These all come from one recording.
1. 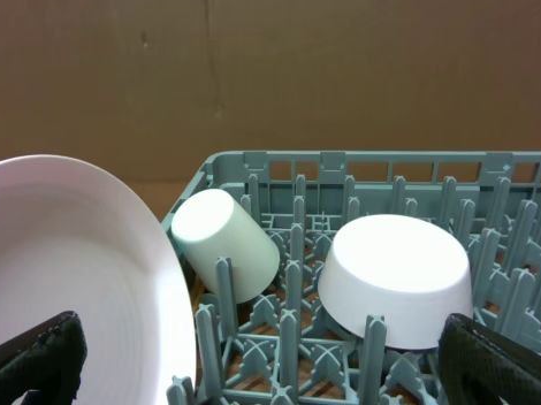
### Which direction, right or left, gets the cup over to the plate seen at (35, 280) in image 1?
left

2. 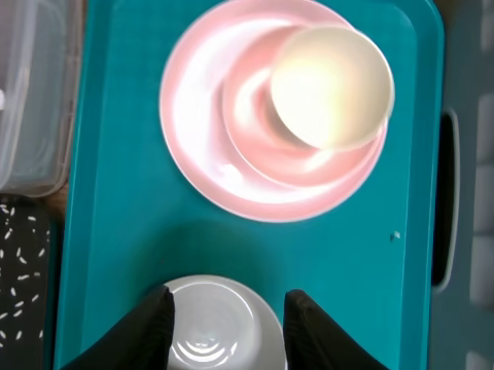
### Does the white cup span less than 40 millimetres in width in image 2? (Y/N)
N

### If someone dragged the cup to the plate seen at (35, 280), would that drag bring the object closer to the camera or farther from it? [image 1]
closer

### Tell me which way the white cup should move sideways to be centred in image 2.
left

